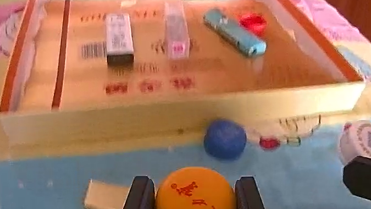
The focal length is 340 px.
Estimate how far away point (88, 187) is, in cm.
19.2
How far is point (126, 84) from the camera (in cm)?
27.5
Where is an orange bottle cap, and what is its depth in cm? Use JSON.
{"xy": [195, 206], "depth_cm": 11.4}
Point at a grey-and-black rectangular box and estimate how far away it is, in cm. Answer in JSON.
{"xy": [119, 39], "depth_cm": 31.2}
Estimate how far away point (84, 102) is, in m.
0.247
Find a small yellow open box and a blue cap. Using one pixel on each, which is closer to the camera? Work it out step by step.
Small yellow open box: at (104, 195), depth ≈ 18.9 cm
Blue cap: at (225, 139), depth ≈ 23.8 cm
Compare the depths: 18.9 < 23.8
Closer to the camera: small yellow open box
